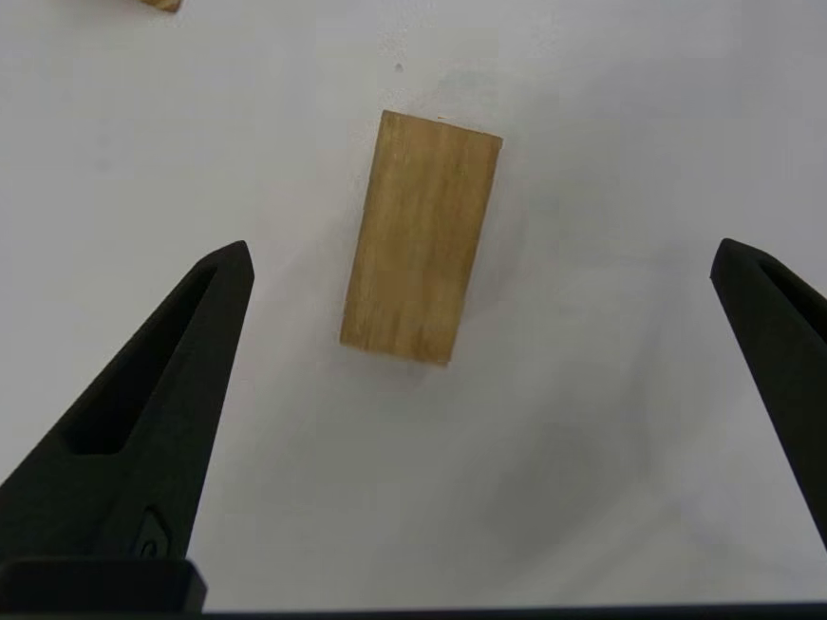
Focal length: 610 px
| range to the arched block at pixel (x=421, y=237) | 15.4 cm |
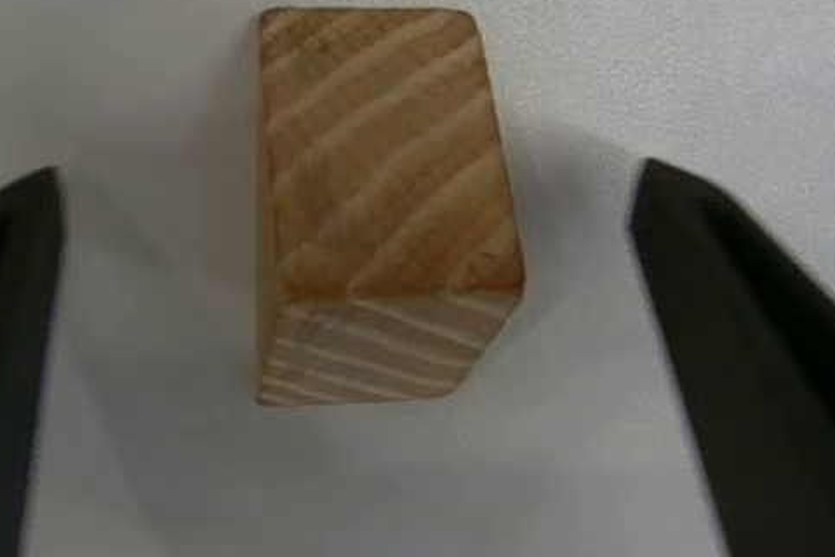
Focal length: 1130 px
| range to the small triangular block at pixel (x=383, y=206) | 11.7 cm |
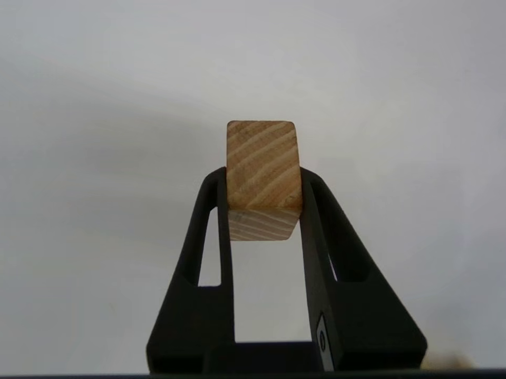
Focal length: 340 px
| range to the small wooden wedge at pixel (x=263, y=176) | 11.9 cm |
